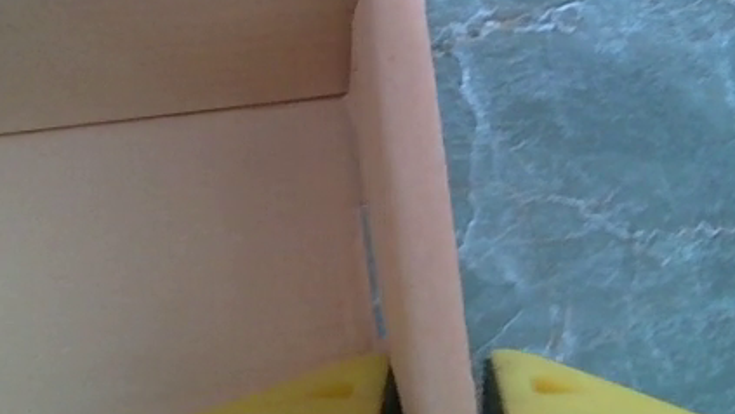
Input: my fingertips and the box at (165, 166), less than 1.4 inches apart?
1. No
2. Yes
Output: 1
